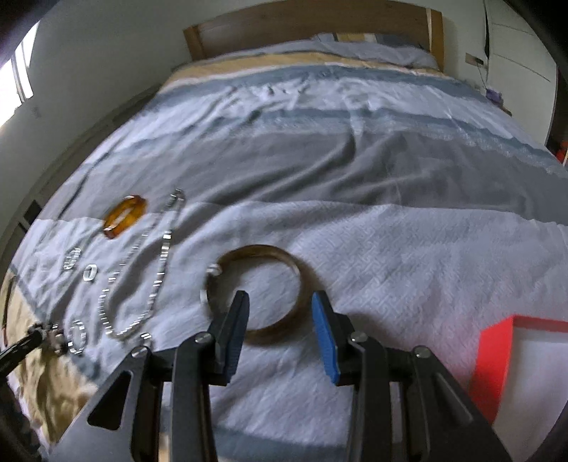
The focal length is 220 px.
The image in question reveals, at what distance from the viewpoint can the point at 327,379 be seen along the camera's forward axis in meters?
0.105

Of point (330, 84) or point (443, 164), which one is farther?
point (330, 84)

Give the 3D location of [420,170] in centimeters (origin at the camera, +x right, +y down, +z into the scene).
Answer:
(15.1, -7.4, 19.3)

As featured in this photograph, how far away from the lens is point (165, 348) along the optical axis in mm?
126

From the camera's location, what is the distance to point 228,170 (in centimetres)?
24.3

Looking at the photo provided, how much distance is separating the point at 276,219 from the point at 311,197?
3.9 cm

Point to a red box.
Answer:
[514, 370]

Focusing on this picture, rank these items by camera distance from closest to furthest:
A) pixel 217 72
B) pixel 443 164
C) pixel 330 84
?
1. pixel 443 164
2. pixel 330 84
3. pixel 217 72

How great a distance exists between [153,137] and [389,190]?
51.5 centimetres

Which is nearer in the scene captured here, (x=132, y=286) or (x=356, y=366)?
(x=356, y=366)

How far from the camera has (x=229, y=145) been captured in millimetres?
285

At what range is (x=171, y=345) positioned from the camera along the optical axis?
12.7cm

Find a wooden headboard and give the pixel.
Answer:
(309,25)

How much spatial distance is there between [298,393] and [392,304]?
0.264 ft

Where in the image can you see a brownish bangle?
(256, 291)

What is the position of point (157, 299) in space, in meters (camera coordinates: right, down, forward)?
(-0.100, 0.048, 0.152)

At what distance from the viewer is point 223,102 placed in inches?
18.57

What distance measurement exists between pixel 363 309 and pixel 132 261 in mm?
207

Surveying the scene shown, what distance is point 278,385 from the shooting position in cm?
10.7

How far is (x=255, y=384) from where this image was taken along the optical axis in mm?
108
